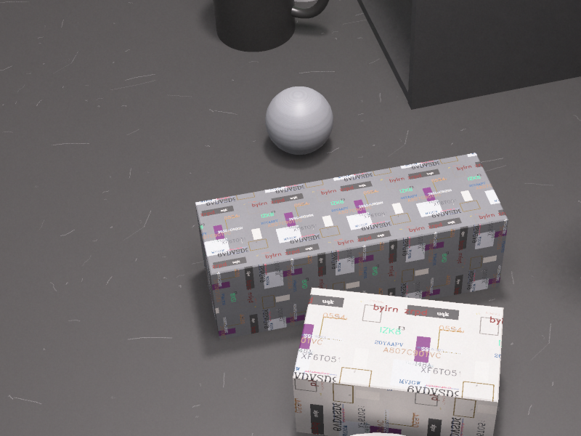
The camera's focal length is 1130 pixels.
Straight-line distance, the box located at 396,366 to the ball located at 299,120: 0.27 m.
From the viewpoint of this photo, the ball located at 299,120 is 0.91 m away.
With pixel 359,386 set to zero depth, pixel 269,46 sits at 0.34 m.
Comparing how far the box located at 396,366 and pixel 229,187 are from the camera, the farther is pixel 229,187.
